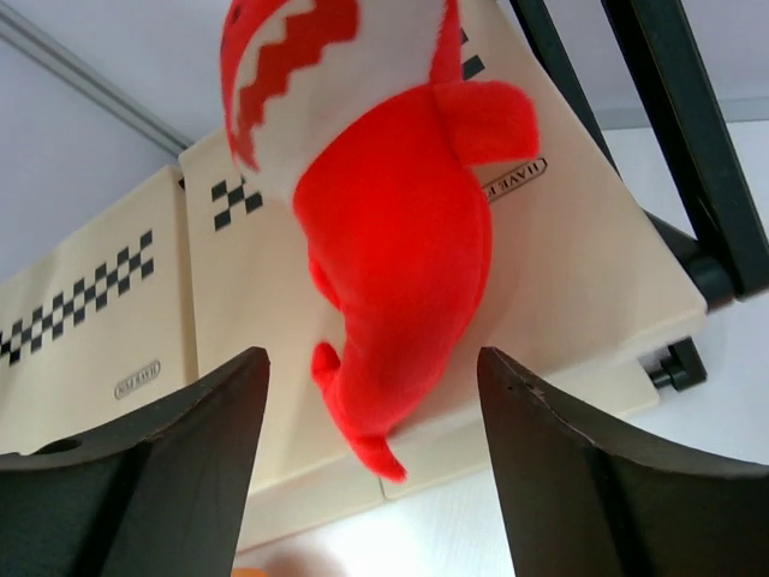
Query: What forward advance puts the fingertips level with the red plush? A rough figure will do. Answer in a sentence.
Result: The forward offset of the red plush from the gripper's fingertips along the tool axis is 56 mm.
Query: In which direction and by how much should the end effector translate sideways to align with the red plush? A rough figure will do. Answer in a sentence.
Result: Laterally, the red plush lies away from the gripper tips by 5 mm left.
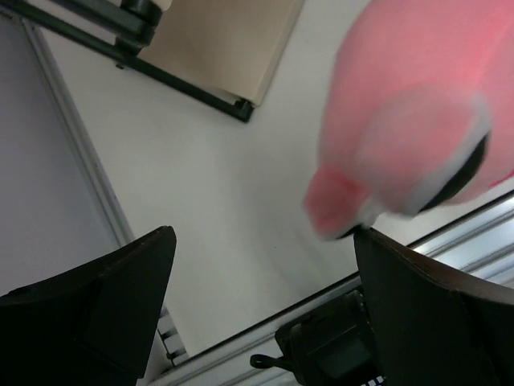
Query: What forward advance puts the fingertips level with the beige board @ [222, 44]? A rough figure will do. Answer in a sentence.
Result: The forward offset of the beige board from the gripper's fingertips along the tool axis is 330 mm.
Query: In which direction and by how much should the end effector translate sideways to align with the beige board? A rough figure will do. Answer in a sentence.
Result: Laterally, the beige board lies away from the gripper tips by 55 mm left.
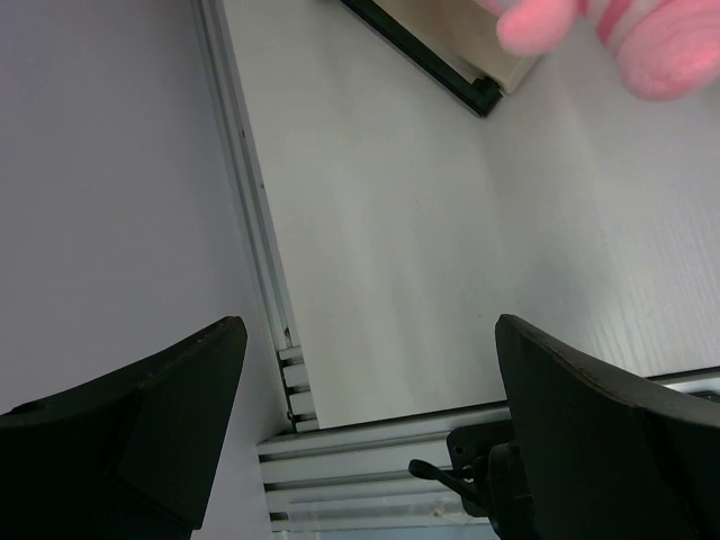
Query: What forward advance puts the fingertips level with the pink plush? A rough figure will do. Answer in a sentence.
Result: The forward offset of the pink plush from the gripper's fingertips along the tool axis is 94 mm.
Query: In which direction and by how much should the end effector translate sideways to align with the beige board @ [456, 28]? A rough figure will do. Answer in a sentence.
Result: Laterally, the beige board @ [456, 28] lies away from the gripper tips by 69 mm right.
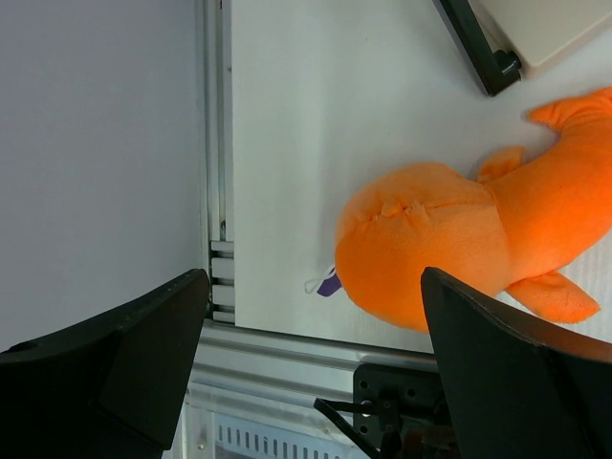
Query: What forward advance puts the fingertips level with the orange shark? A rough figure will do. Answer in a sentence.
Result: The forward offset of the orange shark from the gripper's fingertips along the tool axis is 54 mm.
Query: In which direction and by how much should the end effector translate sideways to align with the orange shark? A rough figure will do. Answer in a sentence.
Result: Laterally, the orange shark lies away from the gripper tips by 106 mm right.
